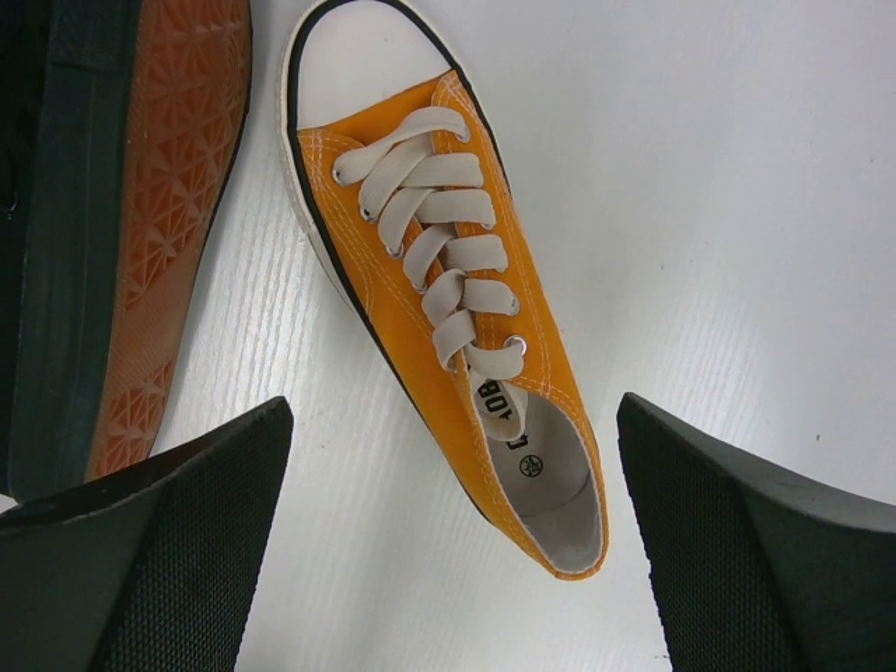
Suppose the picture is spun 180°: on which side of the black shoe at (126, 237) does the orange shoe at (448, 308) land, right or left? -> left
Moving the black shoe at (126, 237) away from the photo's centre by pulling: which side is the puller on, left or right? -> left
